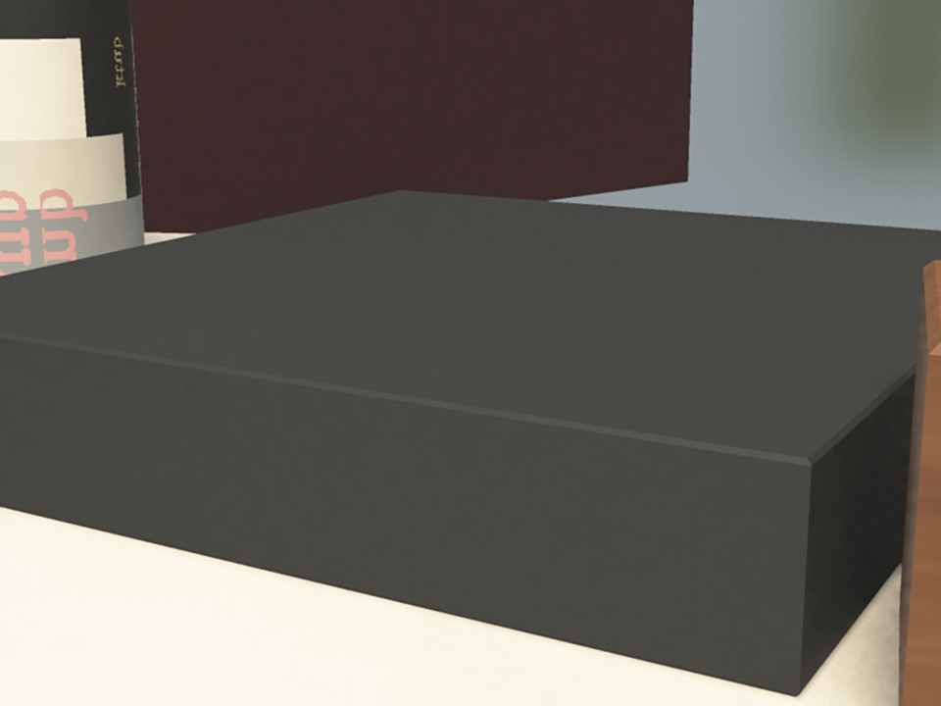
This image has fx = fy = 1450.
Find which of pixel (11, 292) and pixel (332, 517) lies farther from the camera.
pixel (11, 292)
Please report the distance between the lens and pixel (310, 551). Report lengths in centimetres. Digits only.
24.8
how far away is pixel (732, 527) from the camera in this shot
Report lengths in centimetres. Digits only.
20.7
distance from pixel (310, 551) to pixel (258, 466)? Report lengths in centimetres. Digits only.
1.7
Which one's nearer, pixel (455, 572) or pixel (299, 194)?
pixel (455, 572)
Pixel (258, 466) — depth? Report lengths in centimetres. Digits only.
25.0
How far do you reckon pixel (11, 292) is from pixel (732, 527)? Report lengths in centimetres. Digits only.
17.7
